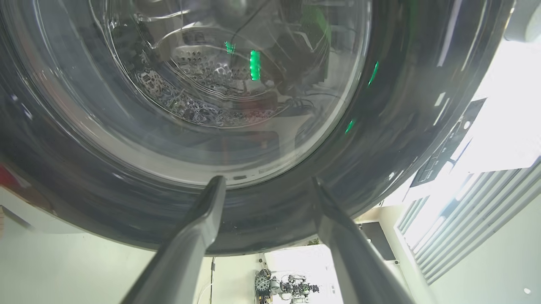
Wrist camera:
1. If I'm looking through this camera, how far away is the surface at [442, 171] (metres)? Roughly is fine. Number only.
0.32
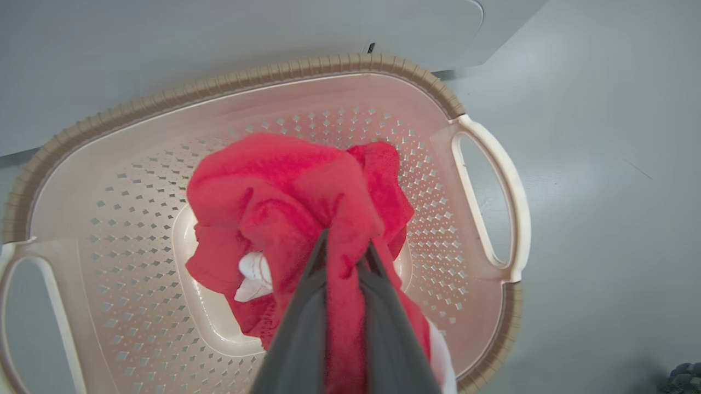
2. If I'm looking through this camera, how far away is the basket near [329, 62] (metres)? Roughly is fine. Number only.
0.15
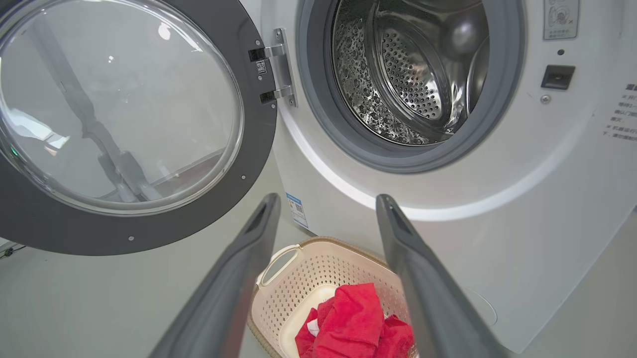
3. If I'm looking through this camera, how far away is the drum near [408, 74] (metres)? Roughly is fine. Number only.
0.65
